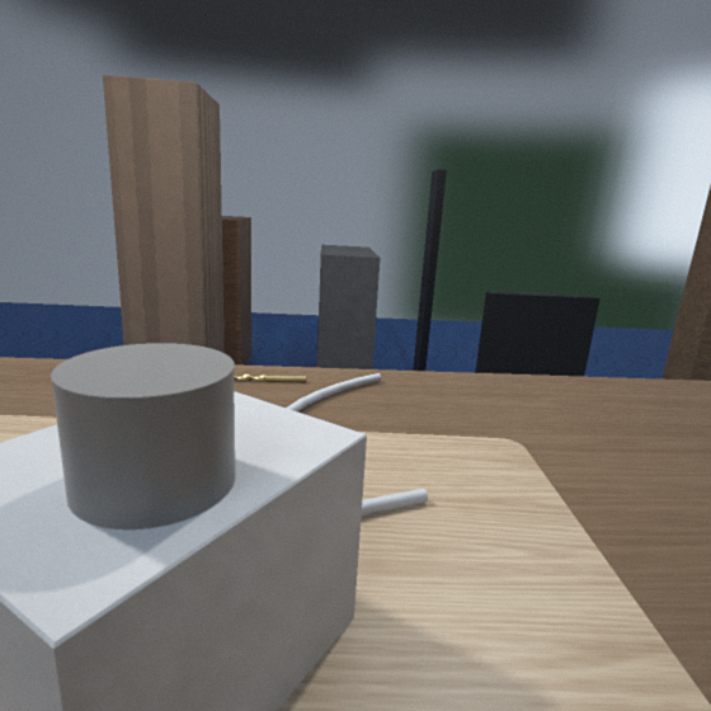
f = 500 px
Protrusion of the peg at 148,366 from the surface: 2.7 centimeters
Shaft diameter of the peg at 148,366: 3.5 centimeters
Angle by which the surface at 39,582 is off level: 0°
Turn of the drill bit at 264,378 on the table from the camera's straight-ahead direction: 83°
